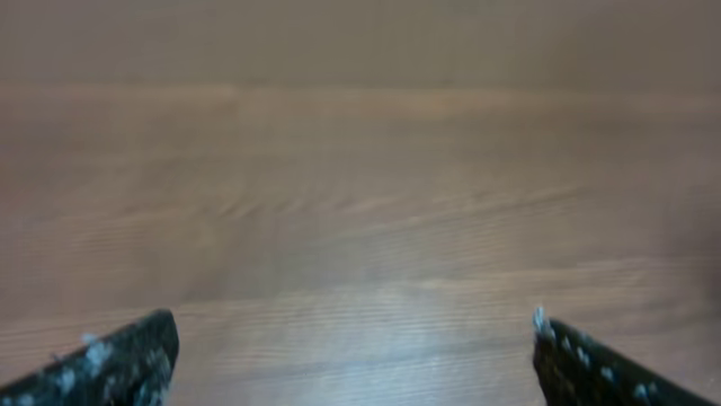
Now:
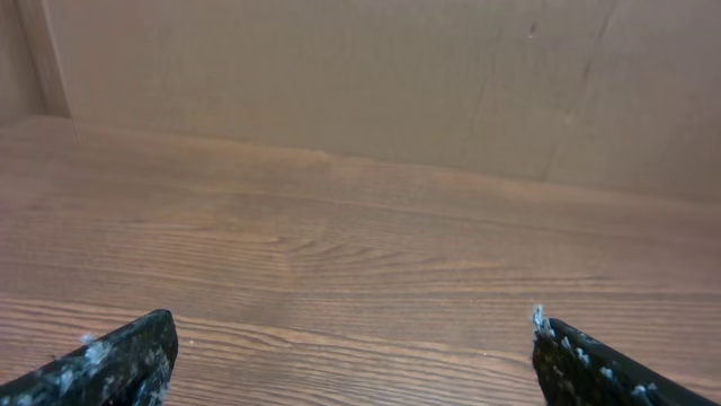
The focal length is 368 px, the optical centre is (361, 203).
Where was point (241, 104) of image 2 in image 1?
[119, 44]
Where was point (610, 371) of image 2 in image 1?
on the gripper
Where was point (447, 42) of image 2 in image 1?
out of view
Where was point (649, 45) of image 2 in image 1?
out of view
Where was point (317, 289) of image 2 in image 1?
[244, 256]
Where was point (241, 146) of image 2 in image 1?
[134, 92]
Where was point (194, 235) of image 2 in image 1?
[116, 221]
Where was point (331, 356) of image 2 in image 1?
[265, 316]
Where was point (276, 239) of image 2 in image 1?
[198, 210]
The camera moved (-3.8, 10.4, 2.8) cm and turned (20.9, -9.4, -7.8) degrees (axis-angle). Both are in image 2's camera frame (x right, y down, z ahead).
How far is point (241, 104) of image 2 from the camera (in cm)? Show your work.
Same point in image 1: (119, 44)
Lens distortion: small
With the camera's turn undone = (119, 44) rotated by (-20.9, 9.4, 7.8) degrees = (225, 171)
Disparity in y = 171 - 104 = 67 px
Pixels from centre = 171 - 203 = -32 px
Depth = (focal length × move down - pixels from centre × move ahead) / disparity = (368 × 10.4 - (-32) × 2.8) / 67 = (3827.2 - (-89.6)) / 67 = 3916.8 / 67 = 58.5 cm
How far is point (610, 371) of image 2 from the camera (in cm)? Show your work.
Same point in image 1: it moves with the camera, so can't triangulate
Depth by eye ≈ 6.9 cm
